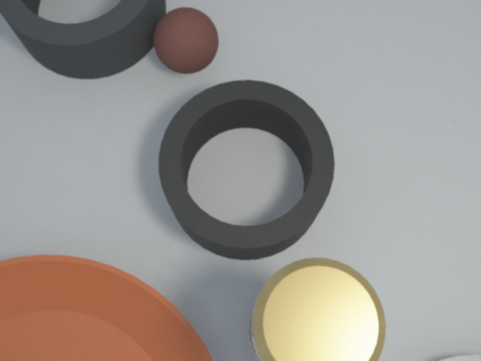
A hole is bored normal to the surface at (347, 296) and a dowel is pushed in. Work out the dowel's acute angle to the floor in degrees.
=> 90
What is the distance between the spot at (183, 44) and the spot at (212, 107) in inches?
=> 2.0
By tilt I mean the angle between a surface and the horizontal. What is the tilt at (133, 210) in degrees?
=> 0
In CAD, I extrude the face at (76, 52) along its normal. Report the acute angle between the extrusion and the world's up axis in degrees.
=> 90
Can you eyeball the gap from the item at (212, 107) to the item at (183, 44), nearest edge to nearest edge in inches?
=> 1.1
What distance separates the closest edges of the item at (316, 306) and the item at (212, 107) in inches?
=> 0.8
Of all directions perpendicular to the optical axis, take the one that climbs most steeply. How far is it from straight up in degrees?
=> 74
